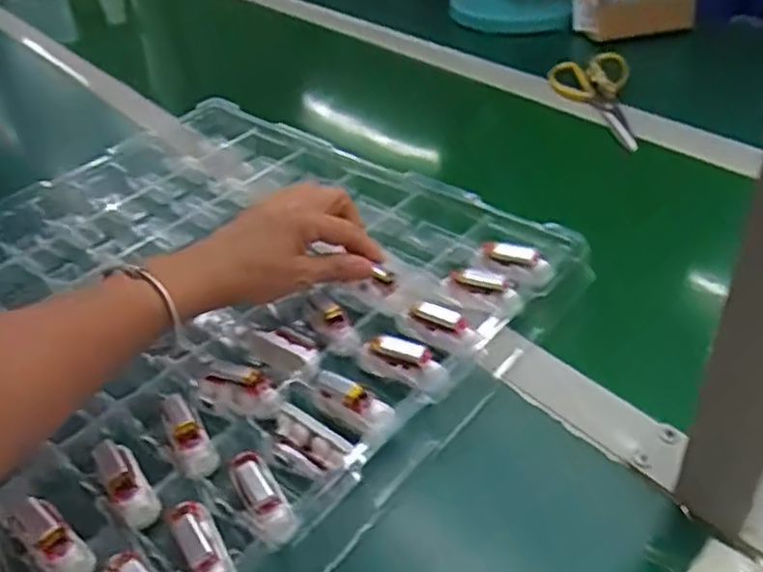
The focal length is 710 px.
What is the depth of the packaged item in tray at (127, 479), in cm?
41.3
